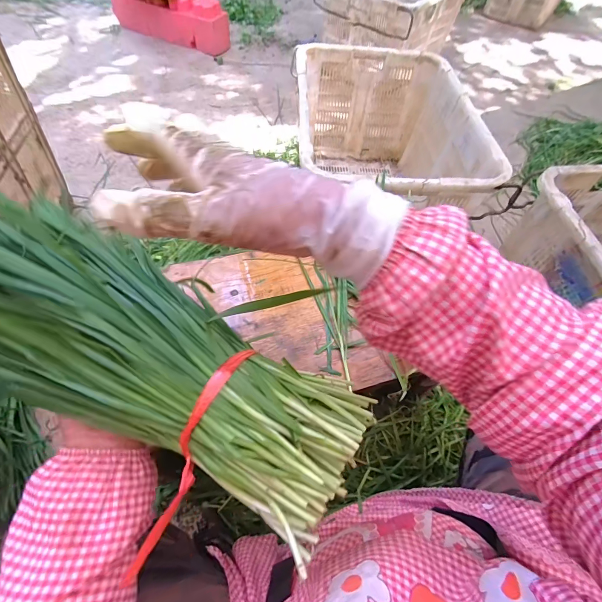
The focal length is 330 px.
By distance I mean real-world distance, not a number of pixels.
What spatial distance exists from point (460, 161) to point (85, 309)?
0.903 meters

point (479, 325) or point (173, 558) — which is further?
point (173, 558)

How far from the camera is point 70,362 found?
0.764 ft

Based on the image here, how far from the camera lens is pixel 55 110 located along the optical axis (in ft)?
4.049

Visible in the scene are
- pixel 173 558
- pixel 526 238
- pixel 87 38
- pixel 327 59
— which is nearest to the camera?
pixel 173 558

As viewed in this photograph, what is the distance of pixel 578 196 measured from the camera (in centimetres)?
76.7

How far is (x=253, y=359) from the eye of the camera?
26.0 cm

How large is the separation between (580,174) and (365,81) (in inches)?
26.63

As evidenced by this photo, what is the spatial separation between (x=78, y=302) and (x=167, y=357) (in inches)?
2.95

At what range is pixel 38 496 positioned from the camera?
23.8 centimetres

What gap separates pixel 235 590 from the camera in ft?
1.098

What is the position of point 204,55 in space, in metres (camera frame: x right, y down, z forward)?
(-0.444, -1.123, 1.499)

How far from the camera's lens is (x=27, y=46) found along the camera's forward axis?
4.411 ft

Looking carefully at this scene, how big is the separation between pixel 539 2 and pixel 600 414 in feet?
8.081

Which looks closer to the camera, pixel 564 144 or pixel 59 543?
pixel 59 543

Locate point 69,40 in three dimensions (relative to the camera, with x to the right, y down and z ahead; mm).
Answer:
(-1027, -1157, 1452)

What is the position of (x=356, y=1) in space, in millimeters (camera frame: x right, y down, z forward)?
(204, -1109, 1213)

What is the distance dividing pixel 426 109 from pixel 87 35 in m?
1.570

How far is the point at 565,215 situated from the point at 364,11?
1.131m

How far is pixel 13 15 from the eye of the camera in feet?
5.064

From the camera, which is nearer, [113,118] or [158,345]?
[158,345]

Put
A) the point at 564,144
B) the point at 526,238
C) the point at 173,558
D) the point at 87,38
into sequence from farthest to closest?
the point at 87,38 → the point at 564,144 → the point at 526,238 → the point at 173,558

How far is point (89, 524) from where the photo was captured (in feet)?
0.767
